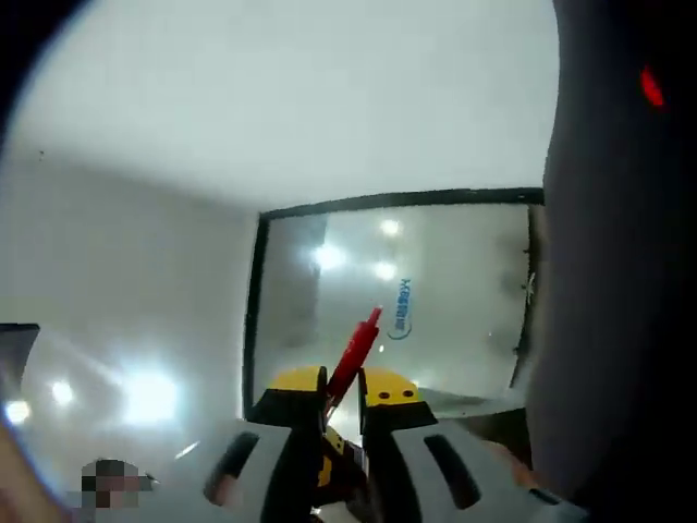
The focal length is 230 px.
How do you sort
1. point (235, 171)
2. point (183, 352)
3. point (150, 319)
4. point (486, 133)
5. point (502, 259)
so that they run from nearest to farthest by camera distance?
point (486, 133) < point (235, 171) < point (502, 259) < point (150, 319) < point (183, 352)

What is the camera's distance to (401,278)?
3.103 feet

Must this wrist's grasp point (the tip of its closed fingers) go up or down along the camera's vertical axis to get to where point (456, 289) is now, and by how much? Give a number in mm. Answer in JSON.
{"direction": "down", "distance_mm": 55}

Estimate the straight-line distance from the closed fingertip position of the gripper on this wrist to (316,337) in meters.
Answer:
1.097

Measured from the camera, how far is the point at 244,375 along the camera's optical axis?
1.379m

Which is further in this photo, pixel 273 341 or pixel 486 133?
pixel 273 341

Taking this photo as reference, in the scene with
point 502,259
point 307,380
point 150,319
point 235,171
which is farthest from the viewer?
point 150,319

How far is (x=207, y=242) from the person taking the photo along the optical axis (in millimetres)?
1265

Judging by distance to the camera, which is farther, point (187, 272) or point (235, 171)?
point (187, 272)

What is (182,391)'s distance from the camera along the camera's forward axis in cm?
97.5

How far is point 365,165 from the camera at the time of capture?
507 mm

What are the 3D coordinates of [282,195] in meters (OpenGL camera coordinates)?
(-0.219, 0.226, -0.763)

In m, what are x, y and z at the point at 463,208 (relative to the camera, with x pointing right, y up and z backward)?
(0.462, 0.203, -0.808)

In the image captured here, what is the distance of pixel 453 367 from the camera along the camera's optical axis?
76.4 centimetres

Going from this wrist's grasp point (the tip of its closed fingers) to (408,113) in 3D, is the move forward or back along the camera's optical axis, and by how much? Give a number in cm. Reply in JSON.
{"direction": "forward", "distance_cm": 18.0}

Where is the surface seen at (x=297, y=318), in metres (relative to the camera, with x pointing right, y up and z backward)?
(-0.267, -0.326, -1.250)

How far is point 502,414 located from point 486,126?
975mm

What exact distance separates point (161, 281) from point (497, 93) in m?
1.495

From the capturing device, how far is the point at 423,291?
0.883m

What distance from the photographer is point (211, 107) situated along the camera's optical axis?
0.942 ft

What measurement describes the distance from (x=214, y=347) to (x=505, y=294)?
159.0 centimetres

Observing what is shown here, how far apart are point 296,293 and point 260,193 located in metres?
0.676

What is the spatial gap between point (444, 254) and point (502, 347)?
1.428ft

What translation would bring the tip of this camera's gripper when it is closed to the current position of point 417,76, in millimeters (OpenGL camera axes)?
(84, 298, -95)

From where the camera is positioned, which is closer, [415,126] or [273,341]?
[415,126]

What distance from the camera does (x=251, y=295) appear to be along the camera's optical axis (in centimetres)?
147.3

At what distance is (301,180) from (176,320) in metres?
1.109
